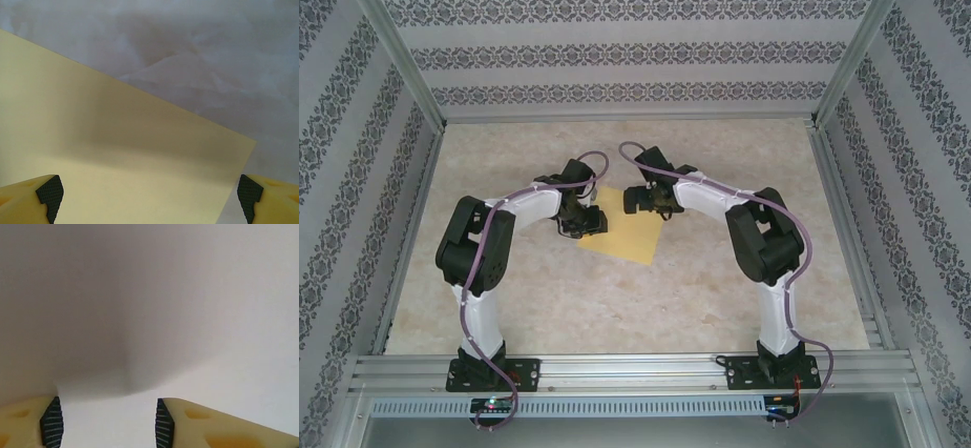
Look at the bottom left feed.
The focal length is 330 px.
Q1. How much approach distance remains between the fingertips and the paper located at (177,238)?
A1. 17 millimeters

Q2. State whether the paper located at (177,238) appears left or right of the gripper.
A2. Right

